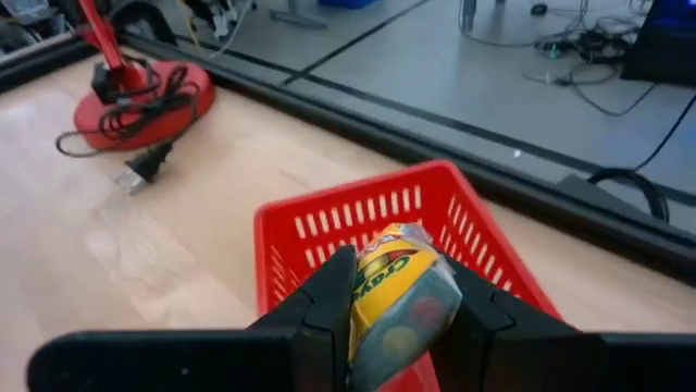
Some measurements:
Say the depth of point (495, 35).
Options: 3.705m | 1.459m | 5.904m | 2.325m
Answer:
2.325m
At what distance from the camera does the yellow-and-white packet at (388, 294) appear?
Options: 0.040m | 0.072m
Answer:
0.072m
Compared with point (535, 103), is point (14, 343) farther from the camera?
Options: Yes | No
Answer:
No
